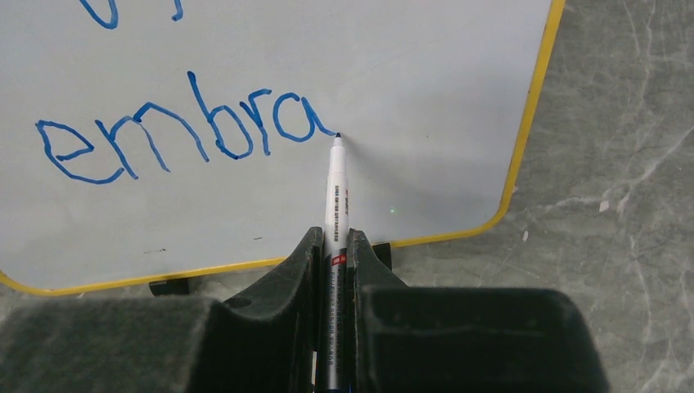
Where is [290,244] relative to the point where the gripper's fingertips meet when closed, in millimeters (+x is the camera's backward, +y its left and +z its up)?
(-97, 38, -16)

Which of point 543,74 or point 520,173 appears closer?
point 543,74

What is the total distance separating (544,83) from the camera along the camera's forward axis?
0.32 meters

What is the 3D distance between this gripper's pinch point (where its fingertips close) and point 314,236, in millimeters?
14

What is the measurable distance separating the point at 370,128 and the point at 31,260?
0.769 feet

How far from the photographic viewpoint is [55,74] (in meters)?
0.16

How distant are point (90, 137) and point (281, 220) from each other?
4.41 inches

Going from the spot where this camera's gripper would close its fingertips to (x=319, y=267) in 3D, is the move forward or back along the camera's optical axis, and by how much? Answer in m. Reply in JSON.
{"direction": "back", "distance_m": 0.022}

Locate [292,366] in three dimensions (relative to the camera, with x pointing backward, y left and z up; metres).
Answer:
(-0.071, 0.012, -0.034)

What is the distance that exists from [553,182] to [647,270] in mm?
102

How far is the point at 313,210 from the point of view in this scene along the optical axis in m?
0.23

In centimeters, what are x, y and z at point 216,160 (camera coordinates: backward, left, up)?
(-19.8, 7.7, 1.9)

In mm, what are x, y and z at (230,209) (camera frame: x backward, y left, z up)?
(-221, 77, -9)

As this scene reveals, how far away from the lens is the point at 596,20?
0.34 meters

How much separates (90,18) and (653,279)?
408mm

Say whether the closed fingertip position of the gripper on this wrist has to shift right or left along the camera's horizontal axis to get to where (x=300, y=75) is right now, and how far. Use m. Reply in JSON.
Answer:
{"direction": "left", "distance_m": 0.020}

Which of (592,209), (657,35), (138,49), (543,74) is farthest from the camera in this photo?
(657,35)

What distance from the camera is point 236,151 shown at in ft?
0.64

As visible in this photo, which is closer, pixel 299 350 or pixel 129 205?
pixel 299 350

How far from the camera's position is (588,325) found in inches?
10.93

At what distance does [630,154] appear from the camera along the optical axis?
0.31 metres

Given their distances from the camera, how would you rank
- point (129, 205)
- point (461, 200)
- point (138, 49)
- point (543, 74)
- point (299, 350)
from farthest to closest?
point (461, 200) → point (129, 205) → point (543, 74) → point (138, 49) → point (299, 350)

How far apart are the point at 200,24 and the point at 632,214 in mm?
347

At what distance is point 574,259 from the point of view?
288 millimetres

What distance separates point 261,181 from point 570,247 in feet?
0.83

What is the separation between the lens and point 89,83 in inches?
6.41

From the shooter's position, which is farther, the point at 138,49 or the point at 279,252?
the point at 279,252
